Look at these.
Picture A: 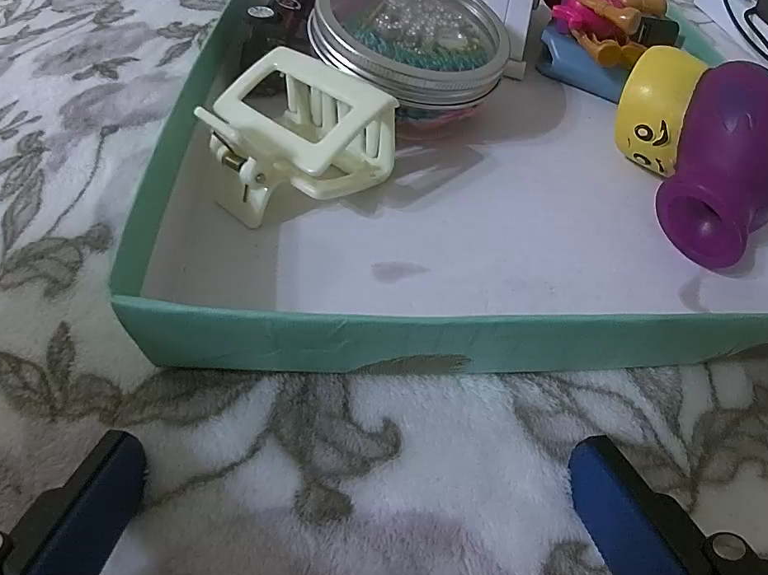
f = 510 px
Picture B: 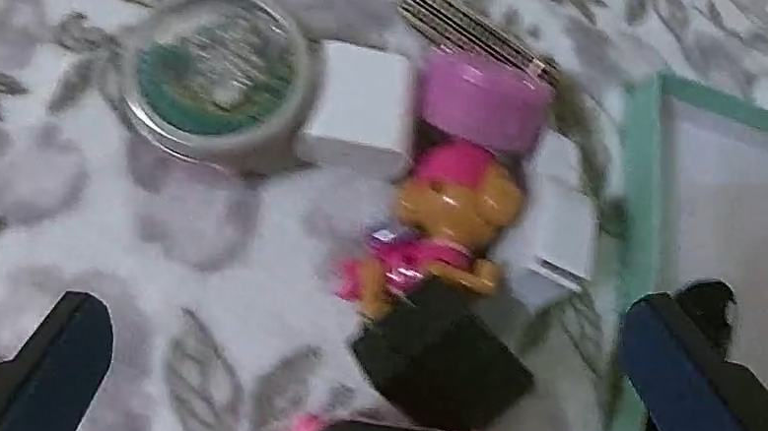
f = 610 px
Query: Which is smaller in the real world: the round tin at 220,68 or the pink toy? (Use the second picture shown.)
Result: the pink toy
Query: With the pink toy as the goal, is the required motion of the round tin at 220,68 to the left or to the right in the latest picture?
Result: right
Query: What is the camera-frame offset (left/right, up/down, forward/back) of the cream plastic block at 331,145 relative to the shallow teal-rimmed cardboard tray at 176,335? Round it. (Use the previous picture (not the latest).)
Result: right 1 inch, up 2 inches, forward 1 inch
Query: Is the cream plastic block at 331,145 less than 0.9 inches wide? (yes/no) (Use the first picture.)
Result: no
